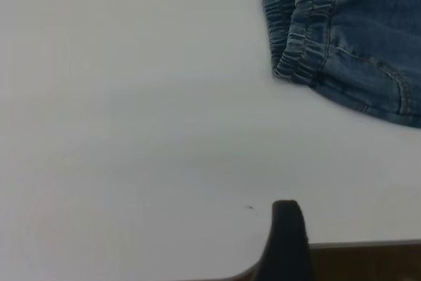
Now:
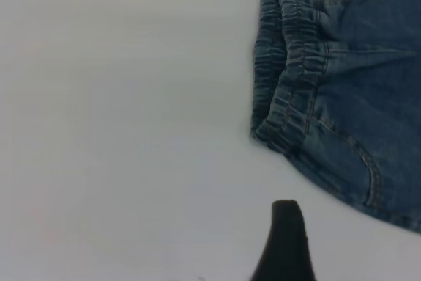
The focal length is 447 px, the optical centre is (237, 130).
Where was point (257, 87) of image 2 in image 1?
[272, 31]
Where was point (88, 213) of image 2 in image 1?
[136, 167]
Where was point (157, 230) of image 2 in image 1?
[201, 171]
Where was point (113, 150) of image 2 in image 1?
[149, 110]
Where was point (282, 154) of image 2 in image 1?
[306, 85]
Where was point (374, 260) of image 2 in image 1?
[419, 166]
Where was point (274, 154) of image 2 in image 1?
[299, 87]
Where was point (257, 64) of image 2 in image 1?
[268, 11]
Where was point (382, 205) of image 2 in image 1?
[416, 112]
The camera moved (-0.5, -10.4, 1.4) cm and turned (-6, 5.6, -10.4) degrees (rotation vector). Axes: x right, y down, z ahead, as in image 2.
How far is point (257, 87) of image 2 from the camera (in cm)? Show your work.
Same point in image 1: (272, 31)
Lens distortion: small
With the camera's turn undone = (272, 31) rotated by (6, -5.6, 10.4) degrees = (251, -14)
Disparity in y = -14 - 87 = -101 px
Pixels from centre = -14 - 130 = -144 px
Depth = (focal length · move down - pixels from centre · move ahead) / disparity = (447 · (-10.4) - (-144) · 1.4) / (-101) = (-4648.8 - (-201.6)) / (-101) = -4447.2 / (-101) = 44.0 cm
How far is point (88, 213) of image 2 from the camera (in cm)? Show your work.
Same point in image 1: (136, 167)
Lens distortion: small
With the camera's turn undone = (136, 167) rotated by (6, -5.6, 10.4) degrees = (88, 97)
Disparity in y = 97 - 213 = -116 px
Pixels from centre = 97 - 130 = -33 px
Depth = (focal length · move down - pixels from centre · move ahead) / disparity = (447 · (-10.4) - (-33) · 1.4) / (-116) = (-4648.8 - (-46.2)) / (-116) = -4602.6 / (-116) = 39.7 cm
